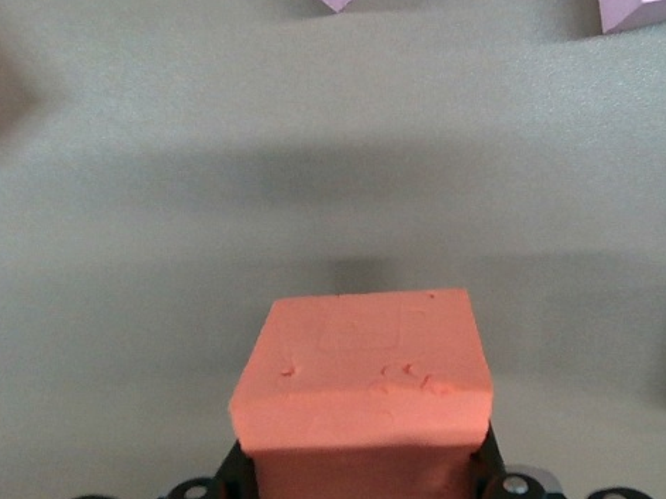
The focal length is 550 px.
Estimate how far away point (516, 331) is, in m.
0.268
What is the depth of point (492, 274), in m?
0.264
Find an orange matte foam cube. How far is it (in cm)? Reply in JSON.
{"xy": [361, 406], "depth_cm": 12.5}
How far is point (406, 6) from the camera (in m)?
0.243
